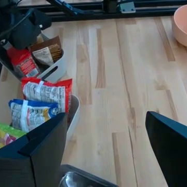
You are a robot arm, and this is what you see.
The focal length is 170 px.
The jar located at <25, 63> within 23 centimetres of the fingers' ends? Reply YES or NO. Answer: NO
